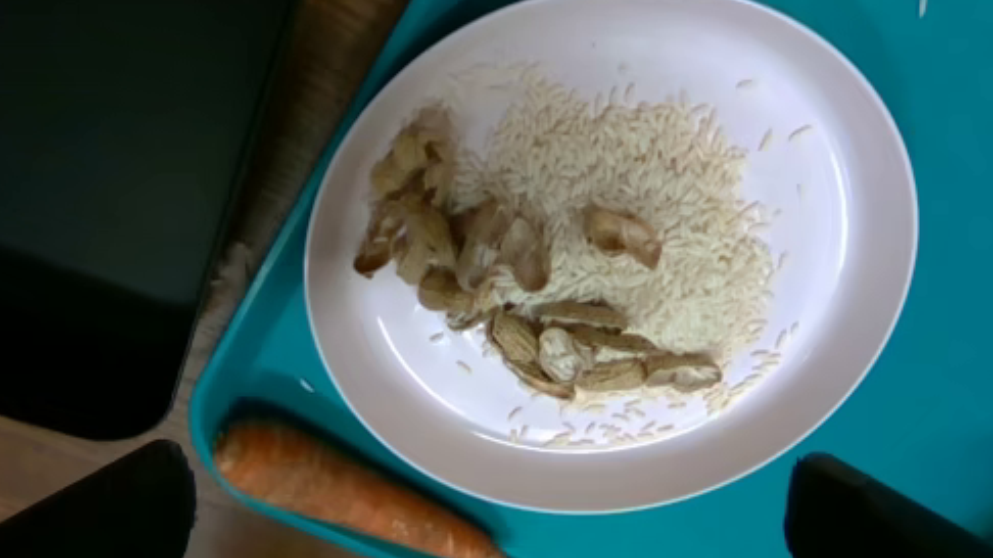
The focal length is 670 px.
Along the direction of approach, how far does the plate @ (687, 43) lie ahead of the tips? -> 120 mm.
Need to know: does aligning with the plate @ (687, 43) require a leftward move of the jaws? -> No.
